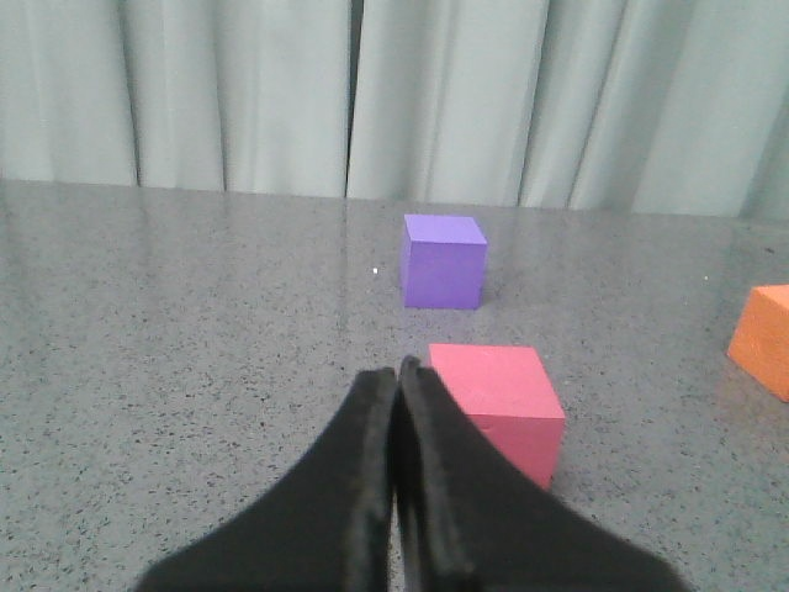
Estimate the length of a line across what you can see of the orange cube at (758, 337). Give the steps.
Physical size ≈ 6.6 cm
Endpoints: (758, 286), (758, 380)
Size in the image = 380 − 286 = 94 px
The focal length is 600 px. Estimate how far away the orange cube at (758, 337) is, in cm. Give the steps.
Distance = focal length × physical size ÷ size in the image = 600 × 6.6 ÷ 94 = 42.1 cm
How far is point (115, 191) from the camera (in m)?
0.70
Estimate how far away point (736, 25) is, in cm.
68.0
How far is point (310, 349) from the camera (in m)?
0.43
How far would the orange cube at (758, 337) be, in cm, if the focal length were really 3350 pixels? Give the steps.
Distance = focal length × physical size ÷ size in the image = 3350 × 6.6 ÷ 94 = 235.2 cm
